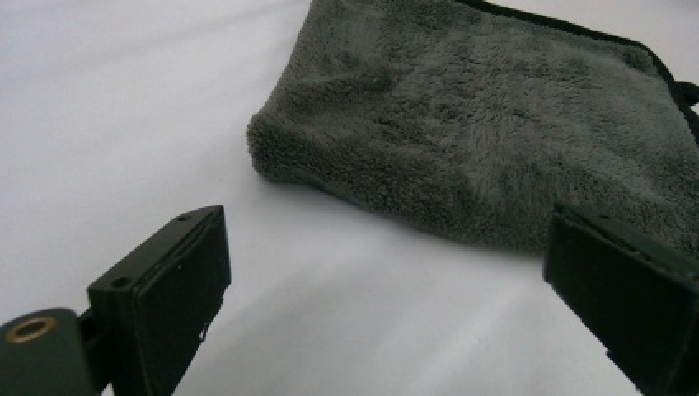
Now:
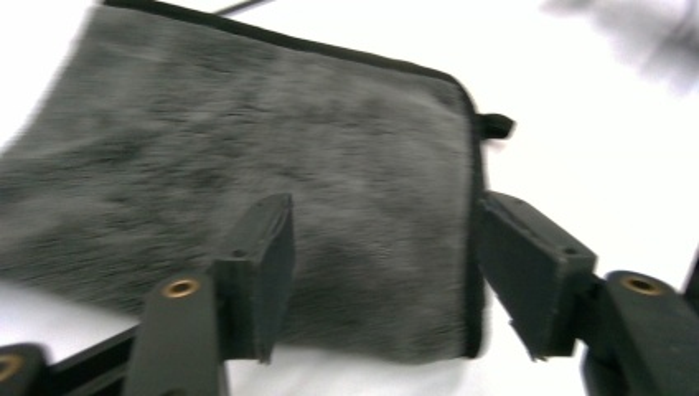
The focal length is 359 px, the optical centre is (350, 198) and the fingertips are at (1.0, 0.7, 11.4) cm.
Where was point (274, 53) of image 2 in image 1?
[477, 16]
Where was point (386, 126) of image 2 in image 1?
[593, 82]
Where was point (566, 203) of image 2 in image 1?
out of view
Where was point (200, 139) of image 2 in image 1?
[435, 81]
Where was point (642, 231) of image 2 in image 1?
out of view
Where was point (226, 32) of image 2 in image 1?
out of view
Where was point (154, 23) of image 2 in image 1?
out of view
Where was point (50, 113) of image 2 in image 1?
[309, 52]
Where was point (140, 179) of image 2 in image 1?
[399, 108]
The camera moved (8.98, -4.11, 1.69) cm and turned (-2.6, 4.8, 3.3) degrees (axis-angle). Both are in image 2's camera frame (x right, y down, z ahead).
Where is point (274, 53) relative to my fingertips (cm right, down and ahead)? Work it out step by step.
Same point in image 1: (477, 16)
Lens distortion: small
With the camera's turn undone = (477, 16) rotated by (2.6, -4.8, -3.3) degrees = (436, -6)
Disparity in x = 436 - 274 = 162 px
Pixels from centre = 436 - 350 = 86 px
Depth = (focal length * move right - pixels from centre * move ahead) / disparity = (359 * 8.98 - 86 * 1.69) / 162 = (3223.82 - 145.34) / 162 = 3078.48 / 162 = 19.0 cm
Right of the camera = (x - centre x) * depth / focal length = (274 - 350) * 19.0 / 359 = -4.0 cm
Down from the camera = (y - centre y) * depth / focal length = (53 - 198) * 19.0 / 359 = -7.7 cm
Offset = (right, down, depth) - fingertips = (-4.0, -7.7, 19.0) - (1.0, 0.7, 11.4) = (-5.0, -8.4, 7.6) cm
Between the fingers? no
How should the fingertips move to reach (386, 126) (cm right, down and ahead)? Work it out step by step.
Same point in image 1: (593, 82)
Lens distortion: small
With the camera's turn undone = (593, 82) rotated by (2.6, -4.8, -3.3) degrees = (548, 58)
Disparity in x = 548 - 386 = 162 px
Pixels from centre = 548 - 350 = 198 px
Depth = (focal length * move right - pixels from centre * move ahead) / disparity = (359 * 8.98 - 198 * 1.69) / 162 = (3223.82 - 334.62) / 162 = 2889.2 / 162 = 17.8 cm
Right of the camera = (x - centre x) * depth / focal length = (386 - 350) * 17.8 / 359 = 1.8 cm
Down from the camera = (y - centre y) * depth / focal length = (126 - 198) * 17.8 / 359 = -3.6 cm
Offset = (right, down, depth) - fingertips = (1.8, -3.6, 17.8) - (1.0, 0.7, 11.4) = (0.8, -4.3, 6.4) cm
Between the fingers? no
